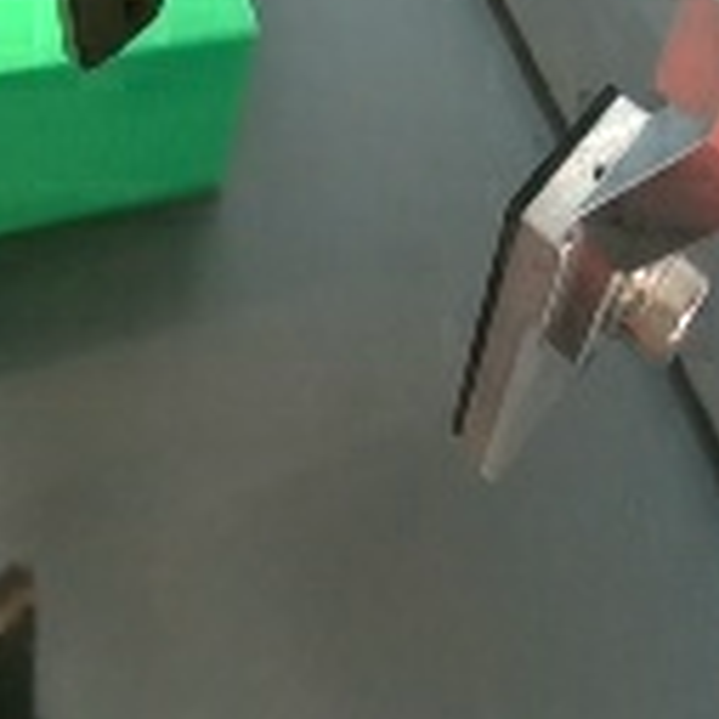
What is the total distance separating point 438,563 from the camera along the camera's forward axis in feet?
0.797

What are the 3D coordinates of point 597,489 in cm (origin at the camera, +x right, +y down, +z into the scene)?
(6.9, 2.9, 26.8)

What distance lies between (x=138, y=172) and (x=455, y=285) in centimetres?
10.1

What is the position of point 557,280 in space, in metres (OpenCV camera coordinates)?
(0.024, -0.007, 0.113)

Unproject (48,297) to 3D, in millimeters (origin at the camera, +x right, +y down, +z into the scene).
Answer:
(-85, -13, 234)

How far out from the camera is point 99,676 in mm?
202

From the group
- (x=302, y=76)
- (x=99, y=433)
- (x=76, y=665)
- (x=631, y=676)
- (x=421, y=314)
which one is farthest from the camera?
(x=302, y=76)

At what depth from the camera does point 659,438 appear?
28.3 centimetres

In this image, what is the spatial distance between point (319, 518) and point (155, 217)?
0.082 metres

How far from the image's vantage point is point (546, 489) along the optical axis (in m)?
0.263

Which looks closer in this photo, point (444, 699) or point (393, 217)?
point (444, 699)

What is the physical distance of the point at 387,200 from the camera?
0.286 m

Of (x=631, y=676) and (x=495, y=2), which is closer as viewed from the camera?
(x=631, y=676)

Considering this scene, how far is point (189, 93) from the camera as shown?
0.759 ft

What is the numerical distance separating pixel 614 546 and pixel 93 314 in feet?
0.510

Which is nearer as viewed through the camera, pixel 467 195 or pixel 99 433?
pixel 99 433

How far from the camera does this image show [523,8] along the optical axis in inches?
12.83

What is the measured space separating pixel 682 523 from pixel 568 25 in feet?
0.436

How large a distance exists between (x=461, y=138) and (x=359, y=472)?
10.5cm

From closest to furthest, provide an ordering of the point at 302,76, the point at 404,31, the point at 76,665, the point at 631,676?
1. the point at 76,665
2. the point at 631,676
3. the point at 302,76
4. the point at 404,31

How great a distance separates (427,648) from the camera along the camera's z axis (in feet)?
0.764

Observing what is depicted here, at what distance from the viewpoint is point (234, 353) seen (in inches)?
9.72

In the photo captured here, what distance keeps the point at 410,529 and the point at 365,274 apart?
0.062 m
